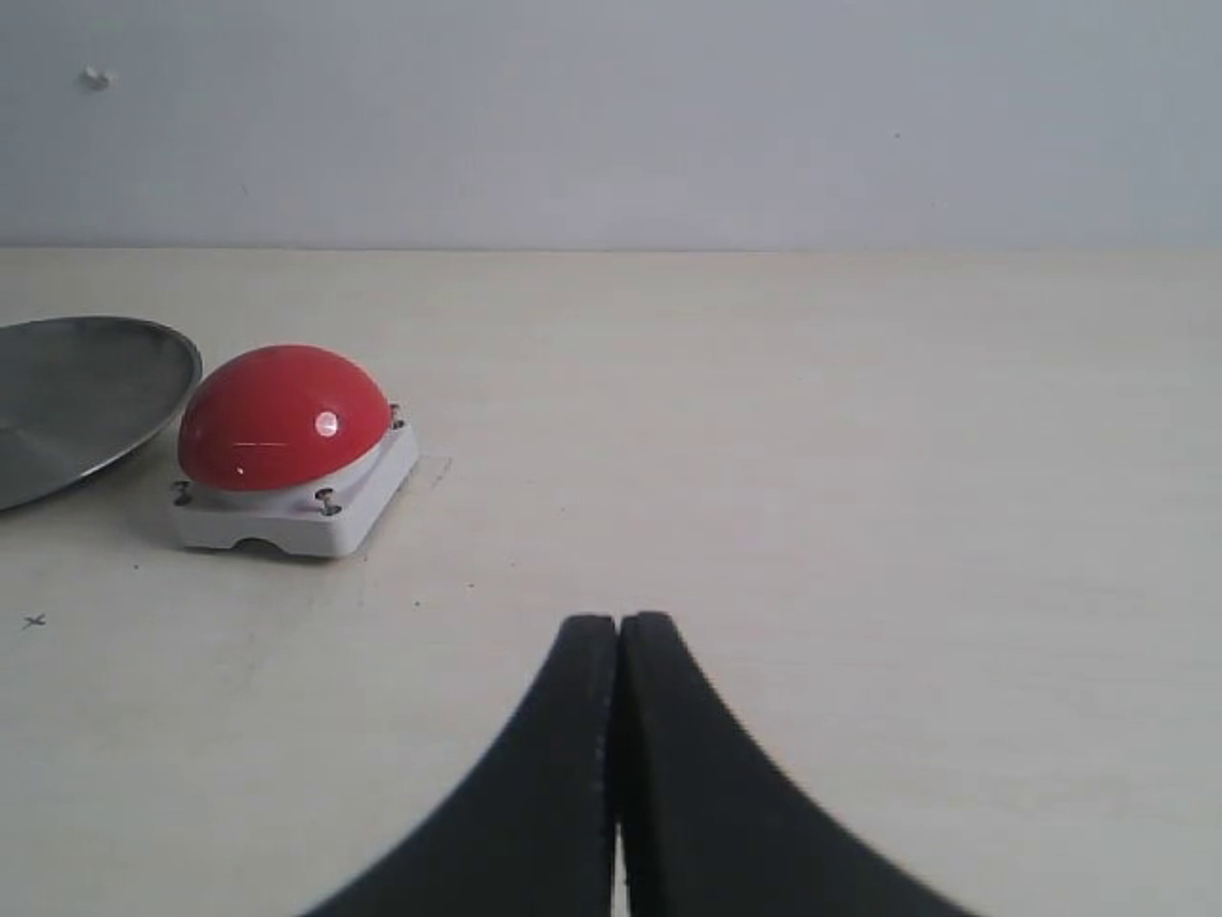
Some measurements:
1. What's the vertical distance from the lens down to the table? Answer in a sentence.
It's 27.0 centimeters up.
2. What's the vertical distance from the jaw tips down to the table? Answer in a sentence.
I'd estimate 17.6 centimeters.
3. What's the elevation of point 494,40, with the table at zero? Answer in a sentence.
Its height is 14.6 centimeters.
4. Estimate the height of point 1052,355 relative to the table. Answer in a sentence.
Its height is 0.0 centimeters.
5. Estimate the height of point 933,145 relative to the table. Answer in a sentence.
It's 7.5 centimeters up.
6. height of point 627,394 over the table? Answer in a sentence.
Its height is 0.0 centimeters.
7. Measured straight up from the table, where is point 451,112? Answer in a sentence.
Its height is 10.0 centimeters.
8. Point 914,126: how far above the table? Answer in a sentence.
It's 8.8 centimeters up.
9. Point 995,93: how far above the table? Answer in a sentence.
Its height is 10.8 centimeters.
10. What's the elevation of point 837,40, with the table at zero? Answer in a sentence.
Its height is 14.2 centimeters.
